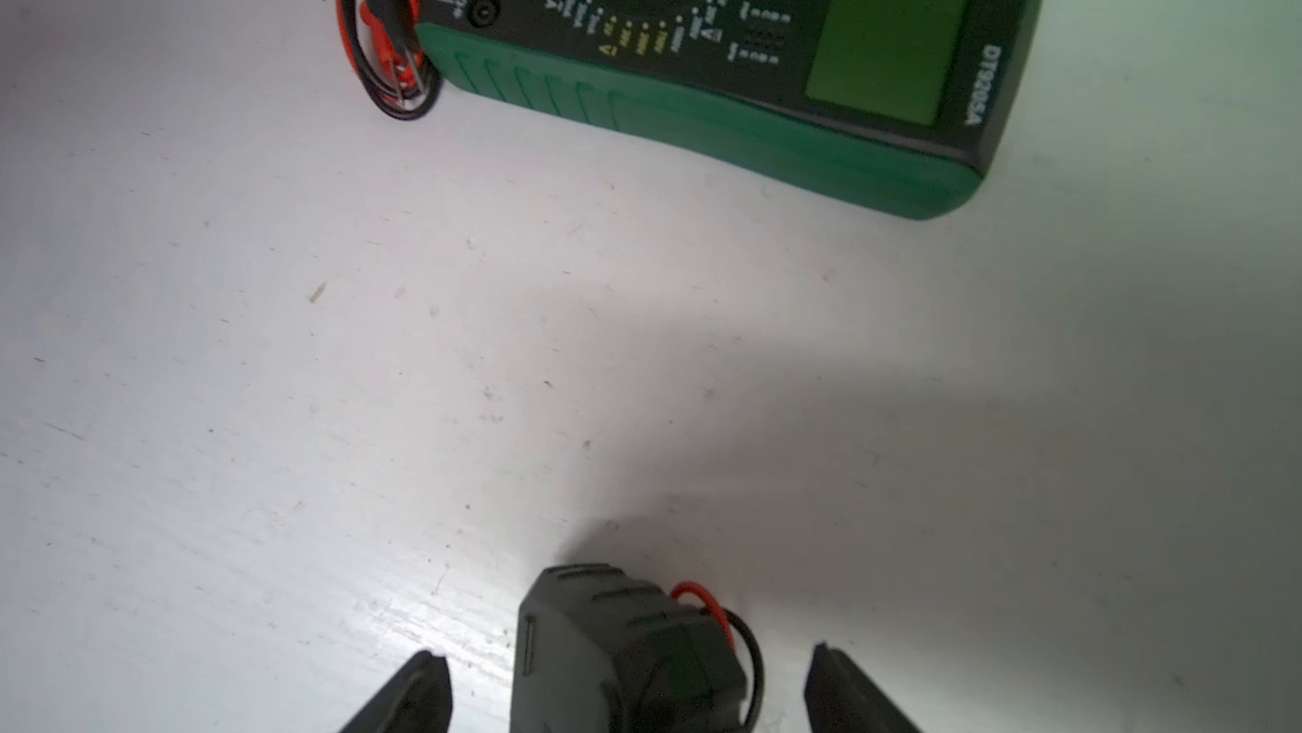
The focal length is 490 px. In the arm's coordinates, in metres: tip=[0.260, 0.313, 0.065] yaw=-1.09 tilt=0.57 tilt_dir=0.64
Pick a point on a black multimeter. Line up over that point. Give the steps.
Black multimeter: at (625, 703)
Going straight down, the gripper lands at: (627, 675)
Gap right in the image ≈ 0.000 m
Gap up in the image ≈ -0.004 m
Image right, in the arm's axes = (cos(yaw), sin(yaw)) = (cos(-1.09), sin(-1.09)) = (0.462, -0.887)
Image up, in the arm's axes = (-sin(yaw), cos(yaw)) = (0.887, 0.462)
Move = gap right · image right + gap up · image up = 0.000 · (0.462, -0.887) + (-0.004) · (0.887, 0.462) = (-0.004, -0.002) m
New position = tip + move = (0.260, 0.313) + (-0.004, -0.002) = (0.256, 0.311) m
Length of the move = √((-0.004)² + (-0.002)²) = 0.004 m
Lined up before the move (within 0.02 m)? 0.004 < 0.02, so yes
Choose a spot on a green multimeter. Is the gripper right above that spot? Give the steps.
Green multimeter: at (716, 78)
Going straight down, the gripper lands at: (627, 675)
Gap right in the image ≈ 0.021 m
Gap up in the image ≈ 0.133 m
Image right, in the arm's axes = (cos(yaw), sin(yaw)) = (cos(-1.09), sin(-1.09)) = (0.462, -0.887)
Image up, in the arm's axes = (-sin(yaw), cos(yaw)) = (0.887, 0.462)
Move = gap right · image right + gap up · image up = 0.021 · (0.462, -0.887) + 0.133 · (0.887, 0.462) = (0.128, 0.043) m
New position = tip + move = (0.260, 0.313) + (0.128, 0.043) = (0.388, 0.356) m
Length of the move = √(0.128² + 0.043²) = 0.135 m
Lined up (within 0.02 m)? 0.135 ≥ 0.02, so no
